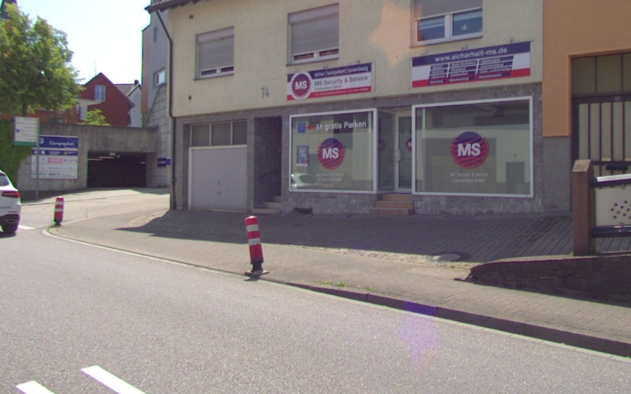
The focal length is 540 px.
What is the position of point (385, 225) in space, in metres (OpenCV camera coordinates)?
(1.68, 0.66, 12.79)

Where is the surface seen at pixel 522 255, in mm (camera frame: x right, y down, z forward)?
(3393, 935, 8722)

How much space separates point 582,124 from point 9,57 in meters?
29.1

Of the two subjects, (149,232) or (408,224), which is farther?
(149,232)

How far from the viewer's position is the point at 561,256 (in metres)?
8.27

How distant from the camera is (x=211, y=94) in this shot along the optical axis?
1759 centimetres

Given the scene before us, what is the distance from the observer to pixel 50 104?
2975 cm

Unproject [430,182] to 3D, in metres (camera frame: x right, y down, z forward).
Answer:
(2.84, -0.33, 13.09)

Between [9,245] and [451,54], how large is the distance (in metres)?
11.2

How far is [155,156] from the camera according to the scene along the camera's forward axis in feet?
110

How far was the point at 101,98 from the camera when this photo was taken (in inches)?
2823

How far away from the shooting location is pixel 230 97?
17.0 metres

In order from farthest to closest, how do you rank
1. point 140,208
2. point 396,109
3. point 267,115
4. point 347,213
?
1. point 140,208
2. point 267,115
3. point 347,213
4. point 396,109

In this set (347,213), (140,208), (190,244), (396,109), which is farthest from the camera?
(140,208)

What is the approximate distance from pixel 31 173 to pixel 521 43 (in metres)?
27.4

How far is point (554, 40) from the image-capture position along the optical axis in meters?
11.0

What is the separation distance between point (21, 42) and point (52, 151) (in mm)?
5990

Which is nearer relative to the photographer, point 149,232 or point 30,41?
point 149,232

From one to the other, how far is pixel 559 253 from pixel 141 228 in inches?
475

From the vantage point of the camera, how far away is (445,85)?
12517 mm

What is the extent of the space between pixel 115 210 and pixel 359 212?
1281 cm

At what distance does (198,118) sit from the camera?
17.9 m

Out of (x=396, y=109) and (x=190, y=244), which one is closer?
(x=190, y=244)
